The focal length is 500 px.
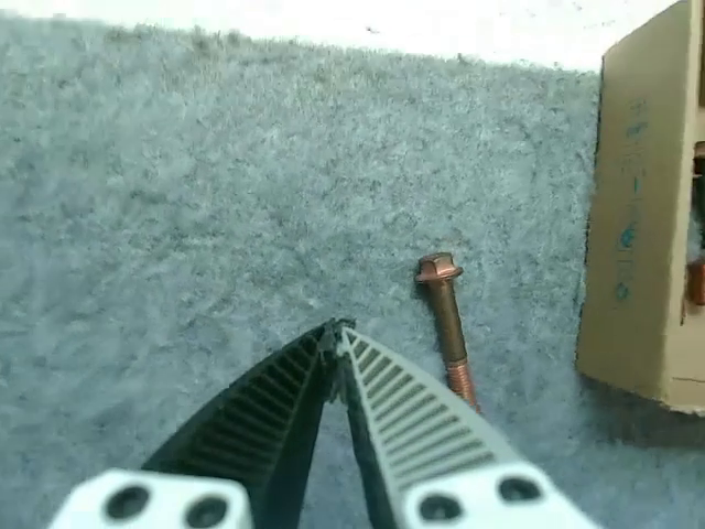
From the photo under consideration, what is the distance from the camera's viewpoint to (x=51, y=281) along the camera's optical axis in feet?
0.636

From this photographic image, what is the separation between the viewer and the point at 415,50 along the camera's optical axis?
23.5 cm

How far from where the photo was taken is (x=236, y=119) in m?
0.215

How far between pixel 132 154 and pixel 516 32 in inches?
7.46

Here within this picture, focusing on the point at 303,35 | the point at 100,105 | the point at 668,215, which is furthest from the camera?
the point at 303,35

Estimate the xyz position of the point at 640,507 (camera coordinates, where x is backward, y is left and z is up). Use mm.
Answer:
(-234, -136, -115)

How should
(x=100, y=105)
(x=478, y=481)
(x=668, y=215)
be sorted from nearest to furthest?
(x=478, y=481)
(x=668, y=215)
(x=100, y=105)

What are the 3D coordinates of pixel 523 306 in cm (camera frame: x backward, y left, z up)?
(-23.1, -8.0, -2.0)

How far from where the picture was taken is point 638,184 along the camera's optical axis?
20.0 cm

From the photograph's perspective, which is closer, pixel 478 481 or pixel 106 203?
pixel 478 481

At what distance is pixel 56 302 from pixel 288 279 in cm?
8.9

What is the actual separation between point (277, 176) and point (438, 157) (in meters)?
0.076

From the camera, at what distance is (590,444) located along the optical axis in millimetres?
232

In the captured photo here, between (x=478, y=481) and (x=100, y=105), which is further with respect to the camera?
(x=100, y=105)

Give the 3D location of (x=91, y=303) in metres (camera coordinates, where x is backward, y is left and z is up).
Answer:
(-0.196, 0.102, -0.016)

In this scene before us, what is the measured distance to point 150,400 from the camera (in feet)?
0.645

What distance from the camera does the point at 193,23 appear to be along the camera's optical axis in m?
0.217

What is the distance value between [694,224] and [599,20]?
0.375 ft

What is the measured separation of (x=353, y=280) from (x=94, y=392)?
0.111 m

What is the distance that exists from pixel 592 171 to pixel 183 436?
0.227 meters

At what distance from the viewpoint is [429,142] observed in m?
0.231

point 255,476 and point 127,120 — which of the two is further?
point 127,120

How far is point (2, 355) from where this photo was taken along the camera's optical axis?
188mm
